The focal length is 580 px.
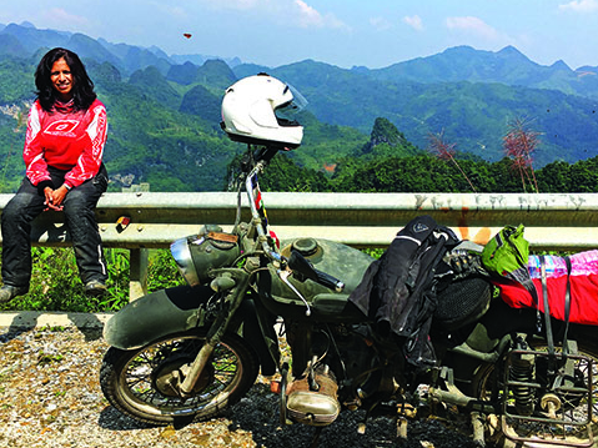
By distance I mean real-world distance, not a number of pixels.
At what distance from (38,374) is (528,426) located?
2.90m

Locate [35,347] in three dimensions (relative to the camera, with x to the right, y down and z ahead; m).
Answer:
(-1.79, 0.84, 4.01)

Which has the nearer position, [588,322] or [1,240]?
[588,322]

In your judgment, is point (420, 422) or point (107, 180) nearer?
point (420, 422)

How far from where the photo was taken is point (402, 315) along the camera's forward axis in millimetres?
2419

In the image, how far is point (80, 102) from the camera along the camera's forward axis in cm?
417

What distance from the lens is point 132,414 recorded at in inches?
123

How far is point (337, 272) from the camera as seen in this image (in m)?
2.63

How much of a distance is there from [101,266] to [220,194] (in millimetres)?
931

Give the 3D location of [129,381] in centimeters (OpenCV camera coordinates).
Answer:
(-101, 93, 349)

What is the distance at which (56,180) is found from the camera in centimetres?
408

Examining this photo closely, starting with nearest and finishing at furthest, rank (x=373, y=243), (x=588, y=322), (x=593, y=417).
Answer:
(x=588, y=322), (x=593, y=417), (x=373, y=243)

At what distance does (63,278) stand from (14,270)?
1.03 m

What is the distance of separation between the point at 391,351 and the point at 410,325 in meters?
0.30

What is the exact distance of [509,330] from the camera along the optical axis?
2634mm

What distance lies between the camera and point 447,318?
2.53 meters

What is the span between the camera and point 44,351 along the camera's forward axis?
156 inches

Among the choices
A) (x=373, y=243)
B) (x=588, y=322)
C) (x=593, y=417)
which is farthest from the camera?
(x=373, y=243)

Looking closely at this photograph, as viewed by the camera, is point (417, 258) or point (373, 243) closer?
point (417, 258)

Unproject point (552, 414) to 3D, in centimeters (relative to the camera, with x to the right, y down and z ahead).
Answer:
(117, 88, 269)

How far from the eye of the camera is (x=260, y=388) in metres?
3.53

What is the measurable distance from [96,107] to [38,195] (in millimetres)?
763

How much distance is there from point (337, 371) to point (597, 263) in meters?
1.28
